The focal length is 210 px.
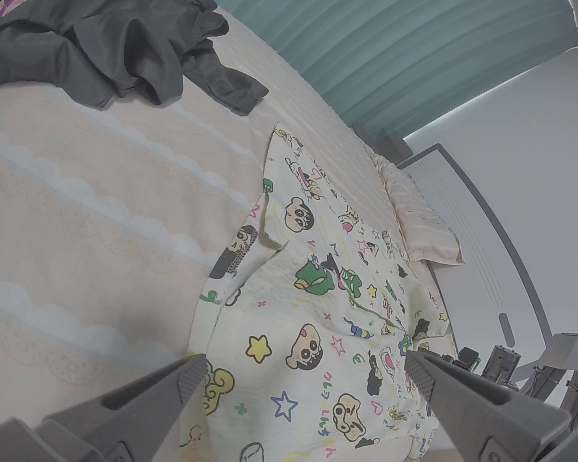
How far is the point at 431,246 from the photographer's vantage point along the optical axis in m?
0.775

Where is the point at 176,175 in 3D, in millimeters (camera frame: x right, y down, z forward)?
(-98, -49, 170)

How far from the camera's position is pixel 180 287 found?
13.0cm

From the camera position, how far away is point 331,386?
0.536ft

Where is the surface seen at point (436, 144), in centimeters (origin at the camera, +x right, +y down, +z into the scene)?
(105.4, -65.8, 127.4)

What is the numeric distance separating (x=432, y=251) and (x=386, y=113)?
4.072ft

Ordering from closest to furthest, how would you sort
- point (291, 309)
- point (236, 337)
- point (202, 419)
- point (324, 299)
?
point (202, 419) < point (236, 337) < point (291, 309) < point (324, 299)

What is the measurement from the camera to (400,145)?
1.471m

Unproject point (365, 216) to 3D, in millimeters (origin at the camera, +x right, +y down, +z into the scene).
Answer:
(187, -37, 500)

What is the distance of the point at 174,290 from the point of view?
0.126 metres

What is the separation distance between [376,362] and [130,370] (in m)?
0.280

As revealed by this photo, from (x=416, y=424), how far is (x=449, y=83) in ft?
6.444

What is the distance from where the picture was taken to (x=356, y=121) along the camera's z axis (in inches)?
60.65

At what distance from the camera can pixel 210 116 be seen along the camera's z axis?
246mm

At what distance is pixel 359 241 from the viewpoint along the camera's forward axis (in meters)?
0.377

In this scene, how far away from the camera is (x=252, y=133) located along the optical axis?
0.294m

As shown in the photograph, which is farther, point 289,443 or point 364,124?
point 364,124

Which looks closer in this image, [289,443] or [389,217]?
[289,443]

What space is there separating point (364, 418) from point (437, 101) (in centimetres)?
197.6

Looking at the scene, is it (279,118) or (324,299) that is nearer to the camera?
(324,299)

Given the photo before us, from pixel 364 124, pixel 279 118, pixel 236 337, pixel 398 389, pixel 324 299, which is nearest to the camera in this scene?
pixel 236 337

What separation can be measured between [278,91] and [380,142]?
1.374 meters

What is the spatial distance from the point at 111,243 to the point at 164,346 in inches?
2.81
